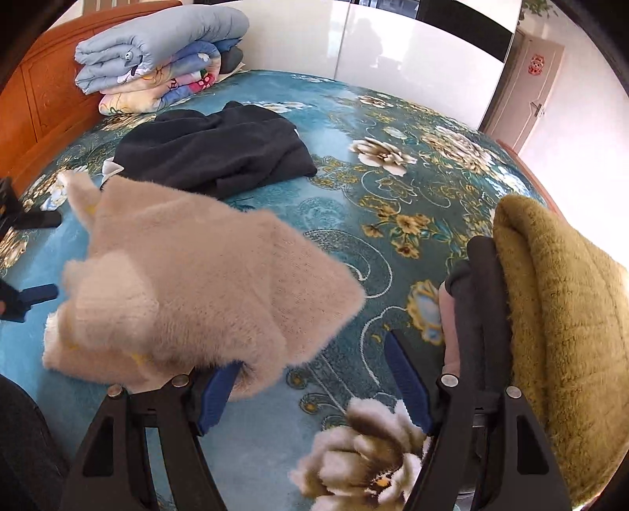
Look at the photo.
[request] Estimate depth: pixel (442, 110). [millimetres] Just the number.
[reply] 1131
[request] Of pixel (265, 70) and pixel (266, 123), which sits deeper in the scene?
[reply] pixel (265, 70)
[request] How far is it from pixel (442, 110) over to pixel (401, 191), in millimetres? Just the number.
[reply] 1324
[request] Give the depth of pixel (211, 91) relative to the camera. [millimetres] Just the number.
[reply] 725
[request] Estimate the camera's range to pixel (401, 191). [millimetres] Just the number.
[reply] 406
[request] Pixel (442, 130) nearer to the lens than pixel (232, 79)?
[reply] Yes.
